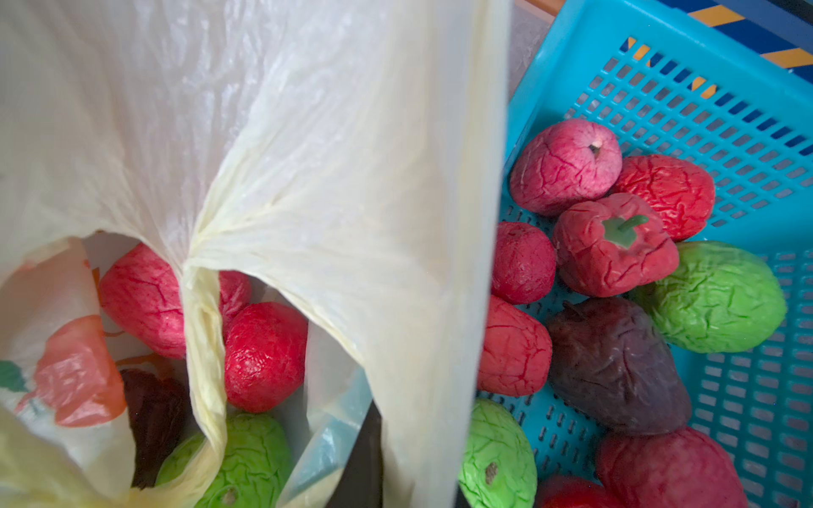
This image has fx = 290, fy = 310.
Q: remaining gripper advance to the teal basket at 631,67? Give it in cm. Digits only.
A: 18.5
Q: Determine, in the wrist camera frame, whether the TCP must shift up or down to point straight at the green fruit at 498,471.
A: down
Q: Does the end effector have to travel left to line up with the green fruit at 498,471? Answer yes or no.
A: No
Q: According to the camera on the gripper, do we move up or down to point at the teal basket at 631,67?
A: up
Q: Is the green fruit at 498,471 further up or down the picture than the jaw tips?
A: Down
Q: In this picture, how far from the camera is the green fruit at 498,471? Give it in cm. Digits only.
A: 15.1
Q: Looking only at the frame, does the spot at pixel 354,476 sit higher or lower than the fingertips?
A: Lower
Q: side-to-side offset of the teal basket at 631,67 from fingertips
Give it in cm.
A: right 17.1
